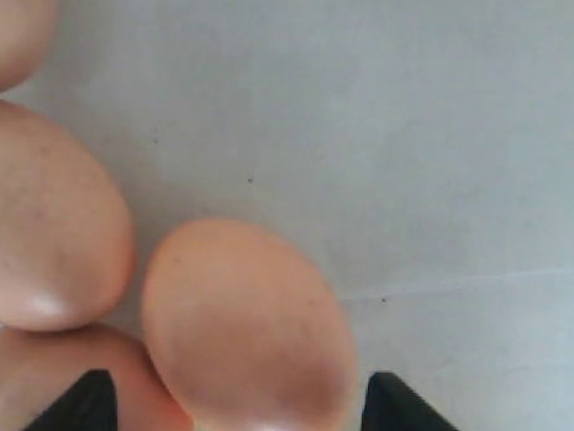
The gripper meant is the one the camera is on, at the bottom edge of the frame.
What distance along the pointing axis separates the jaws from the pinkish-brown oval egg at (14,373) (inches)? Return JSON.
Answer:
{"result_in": 0.5}
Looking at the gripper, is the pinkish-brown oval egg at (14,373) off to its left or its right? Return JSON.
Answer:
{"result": "left"}
